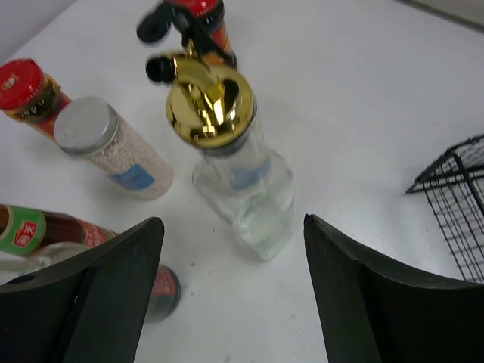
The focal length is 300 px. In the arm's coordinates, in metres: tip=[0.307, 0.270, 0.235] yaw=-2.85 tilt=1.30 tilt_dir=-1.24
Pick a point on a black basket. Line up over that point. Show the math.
Black basket: at (451, 181)
Where the gripper would land: (267, 275)
Gap right in the image: about 0.218 m
Gap up in the image: about 0.096 m
Image right, in the arm's axes = (cos(yaw), sin(yaw)) = (cos(-2.85), sin(-2.85)) = (-0.958, -0.287)
Image up, in the arm's axes = (-sin(yaw), cos(yaw)) = (0.287, -0.958)
Move = gap right * image right + gap up * image up = 0.218 * (-0.958, -0.287) + 0.096 * (0.287, -0.958) = (-0.181, -0.155) m
New position = tip + move = (0.307, 0.270) + (-0.181, -0.155) = (0.126, 0.115) m
Distance to move = sqrt((-0.181)^2 + (-0.155)^2) = 0.238 m
Already lined up (within 0.02 m)? 0.238 >= 0.02, so no
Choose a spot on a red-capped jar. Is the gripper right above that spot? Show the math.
Red-capped jar: at (32, 98)
Where the gripper would land: (267, 275)
Gap right in the image: about -0.239 m
Gap up in the image: about 0.178 m
Image right, in the arm's axes = (cos(yaw), sin(yaw)) = (cos(-2.85), sin(-2.85)) = (-0.958, -0.287)
Image up, in the arm's axes = (-sin(yaw), cos(yaw)) = (0.287, -0.958)
Move = gap right * image right + gap up * image up = -0.239 * (-0.958, -0.287) + 0.178 * (0.287, -0.958) = (0.280, -0.102) m
New position = tip + move = (0.307, 0.270) + (0.280, -0.102) = (0.587, 0.168) m
Distance to move = sqrt(0.280^2 + (-0.102)^2) = 0.298 m
Lined up (within 0.02 m)? 0.298 >= 0.02, so no
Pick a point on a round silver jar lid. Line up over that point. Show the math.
Round silver jar lid: at (86, 125)
Where the gripper would land: (267, 275)
Gap right in the image: about -0.145 m
Gap up in the image: about 0.116 m
Image right, in the arm's axes = (cos(yaw), sin(yaw)) = (cos(-2.85), sin(-2.85)) = (-0.958, -0.287)
Image up, in the arm's axes = (-sin(yaw), cos(yaw)) = (0.287, -0.958)
Move = gap right * image right + gap up * image up = -0.145 * (-0.958, -0.287) + 0.116 * (0.287, -0.958) = (0.172, -0.070) m
New position = tip + move = (0.307, 0.270) + (0.172, -0.070) = (0.479, 0.200) m
Distance to move = sqrt(0.172^2 + (-0.070)^2) = 0.186 m
Already lined up (within 0.02 m)? 0.186 >= 0.02, so no
